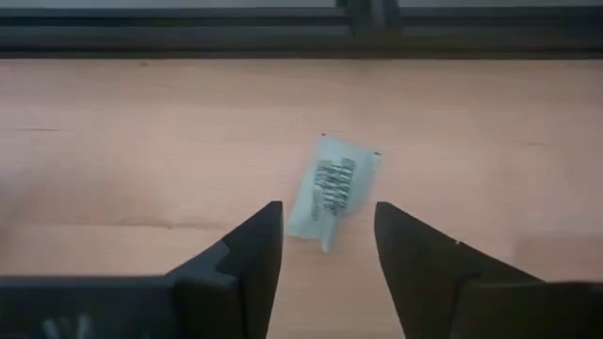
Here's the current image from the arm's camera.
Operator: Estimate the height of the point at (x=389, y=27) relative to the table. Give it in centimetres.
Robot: 2.2
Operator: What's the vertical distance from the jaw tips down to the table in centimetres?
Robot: 4.7
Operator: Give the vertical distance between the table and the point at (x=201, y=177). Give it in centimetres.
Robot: 0.0
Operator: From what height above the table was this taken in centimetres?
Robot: 15.8
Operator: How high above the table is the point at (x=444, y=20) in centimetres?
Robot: 1.8
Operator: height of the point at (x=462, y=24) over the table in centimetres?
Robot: 1.7
